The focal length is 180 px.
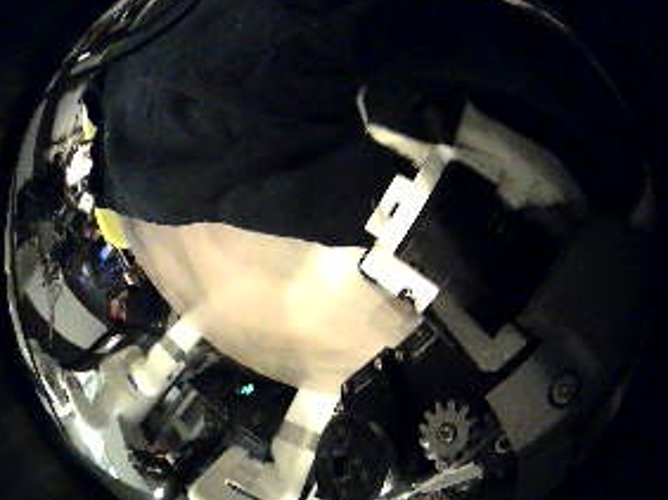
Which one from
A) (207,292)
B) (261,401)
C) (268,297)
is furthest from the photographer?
(261,401)

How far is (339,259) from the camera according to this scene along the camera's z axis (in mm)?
97

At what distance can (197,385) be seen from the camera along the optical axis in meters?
0.385

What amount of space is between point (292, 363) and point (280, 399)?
354mm

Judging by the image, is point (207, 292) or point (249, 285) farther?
point (207, 292)

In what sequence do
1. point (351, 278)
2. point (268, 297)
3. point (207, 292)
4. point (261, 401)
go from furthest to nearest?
point (261, 401) → point (207, 292) → point (268, 297) → point (351, 278)

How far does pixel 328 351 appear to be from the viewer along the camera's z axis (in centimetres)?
15.5

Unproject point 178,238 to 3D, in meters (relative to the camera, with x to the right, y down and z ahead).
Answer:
(-0.167, -0.012, 0.153)

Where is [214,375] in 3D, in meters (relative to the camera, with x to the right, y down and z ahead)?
(-0.400, 0.426, 0.448)

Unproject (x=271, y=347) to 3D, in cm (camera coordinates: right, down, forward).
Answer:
(-7.7, 12.1, 19.9)

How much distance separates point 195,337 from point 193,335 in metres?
0.013

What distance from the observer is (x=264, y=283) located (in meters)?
0.132

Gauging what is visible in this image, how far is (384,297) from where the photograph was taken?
0.099m

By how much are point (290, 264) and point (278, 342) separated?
124 millimetres

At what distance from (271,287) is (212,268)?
0.075 m

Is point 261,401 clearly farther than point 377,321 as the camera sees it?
Yes

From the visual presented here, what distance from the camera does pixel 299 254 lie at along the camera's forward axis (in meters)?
0.105

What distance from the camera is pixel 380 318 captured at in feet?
0.360

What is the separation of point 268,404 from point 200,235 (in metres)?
0.522

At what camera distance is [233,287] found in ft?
0.507

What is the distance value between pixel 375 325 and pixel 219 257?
5.40 inches

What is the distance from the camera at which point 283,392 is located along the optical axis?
422 millimetres

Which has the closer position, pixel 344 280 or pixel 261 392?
pixel 344 280
